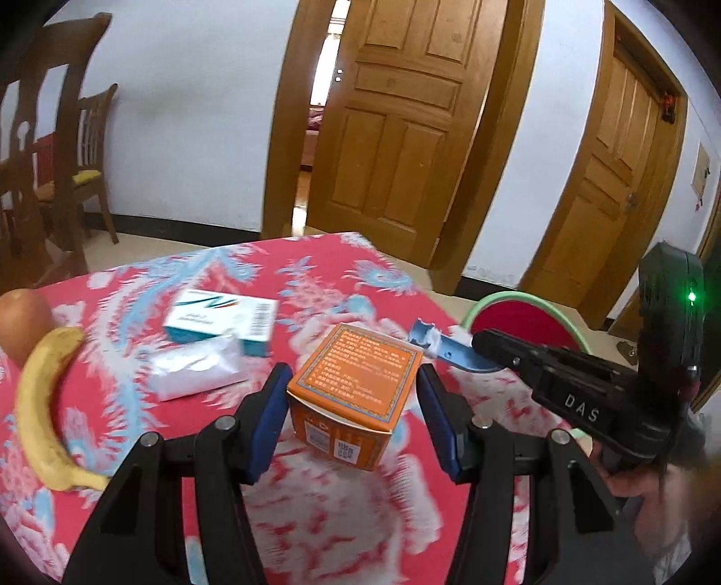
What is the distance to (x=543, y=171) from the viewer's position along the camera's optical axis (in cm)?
96.3

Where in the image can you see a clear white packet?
(196, 371)

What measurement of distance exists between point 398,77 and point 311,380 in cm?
148.6

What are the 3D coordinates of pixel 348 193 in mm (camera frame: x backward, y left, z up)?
(-1488, 49, 590)

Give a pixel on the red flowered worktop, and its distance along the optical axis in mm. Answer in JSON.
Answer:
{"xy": [343, 509], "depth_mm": 128}

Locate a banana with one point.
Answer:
(41, 405)

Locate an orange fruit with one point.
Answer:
[23, 322]

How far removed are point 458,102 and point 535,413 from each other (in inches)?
53.63

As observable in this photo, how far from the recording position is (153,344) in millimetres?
183

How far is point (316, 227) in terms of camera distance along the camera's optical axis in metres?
1.66

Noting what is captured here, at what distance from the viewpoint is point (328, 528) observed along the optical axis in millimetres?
116

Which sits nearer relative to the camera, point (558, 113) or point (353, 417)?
point (353, 417)

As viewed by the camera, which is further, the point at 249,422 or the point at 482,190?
the point at 482,190

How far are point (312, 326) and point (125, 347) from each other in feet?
0.57

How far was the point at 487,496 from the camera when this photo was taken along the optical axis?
4.4 centimetres

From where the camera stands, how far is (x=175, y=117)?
2.864 ft

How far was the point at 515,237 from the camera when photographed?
1188 millimetres

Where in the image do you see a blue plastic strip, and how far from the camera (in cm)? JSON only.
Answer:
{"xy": [444, 349], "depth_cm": 18.0}

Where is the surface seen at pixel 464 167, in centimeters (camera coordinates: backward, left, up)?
(-118.6, -53.3, 64.6)

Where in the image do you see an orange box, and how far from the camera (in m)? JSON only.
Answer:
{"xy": [356, 396], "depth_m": 0.096}

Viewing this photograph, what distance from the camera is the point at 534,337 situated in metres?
0.41

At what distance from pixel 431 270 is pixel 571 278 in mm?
1109

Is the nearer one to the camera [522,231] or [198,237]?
[522,231]
